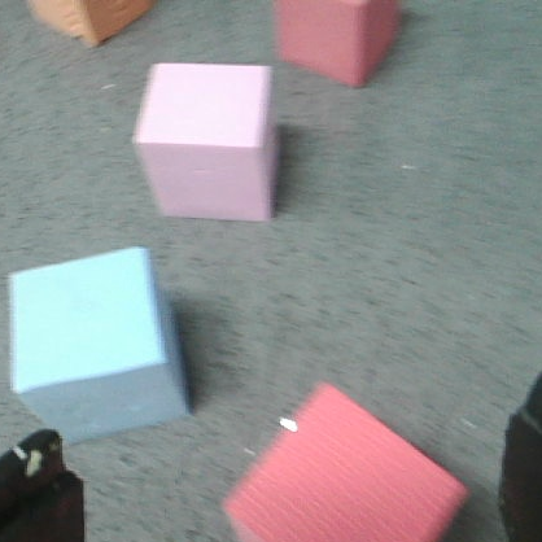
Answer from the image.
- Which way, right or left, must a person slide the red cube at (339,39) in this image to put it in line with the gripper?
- Left
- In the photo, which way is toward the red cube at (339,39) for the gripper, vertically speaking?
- Up
